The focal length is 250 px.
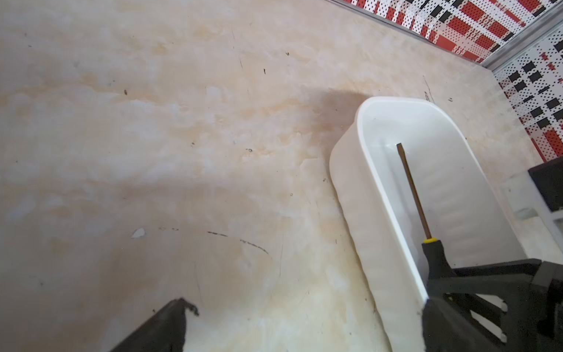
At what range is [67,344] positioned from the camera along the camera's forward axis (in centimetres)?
13.6

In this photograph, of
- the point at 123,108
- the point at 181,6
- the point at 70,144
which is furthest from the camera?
the point at 181,6

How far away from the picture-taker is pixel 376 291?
0.199 meters

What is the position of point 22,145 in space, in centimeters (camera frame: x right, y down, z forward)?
(-15.5, -1.7, 16.3)

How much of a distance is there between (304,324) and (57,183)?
7.15 inches

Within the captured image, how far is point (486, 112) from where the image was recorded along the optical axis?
0.493 meters

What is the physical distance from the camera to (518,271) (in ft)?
0.564

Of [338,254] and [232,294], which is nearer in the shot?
[232,294]

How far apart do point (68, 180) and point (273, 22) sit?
10.64 inches

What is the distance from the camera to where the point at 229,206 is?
0.643 feet

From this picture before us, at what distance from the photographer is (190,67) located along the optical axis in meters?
0.235

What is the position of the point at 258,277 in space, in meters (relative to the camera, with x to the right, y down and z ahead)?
(-0.016, 0.068, 0.183)

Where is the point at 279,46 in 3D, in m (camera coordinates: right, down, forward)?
(-0.001, -0.147, 0.300)

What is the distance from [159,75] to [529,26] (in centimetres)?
81.5

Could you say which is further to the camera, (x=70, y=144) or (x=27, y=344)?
(x=70, y=144)

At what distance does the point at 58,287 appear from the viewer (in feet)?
0.468

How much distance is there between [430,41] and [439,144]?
0.396 m

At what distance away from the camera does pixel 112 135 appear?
0.605 ft

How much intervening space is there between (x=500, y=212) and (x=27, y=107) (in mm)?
392

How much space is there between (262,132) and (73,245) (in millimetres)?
151

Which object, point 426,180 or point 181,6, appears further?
point 426,180

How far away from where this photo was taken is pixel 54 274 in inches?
5.69

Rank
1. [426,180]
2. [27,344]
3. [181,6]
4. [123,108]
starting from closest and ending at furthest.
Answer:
1. [27,344]
2. [123,108]
3. [181,6]
4. [426,180]
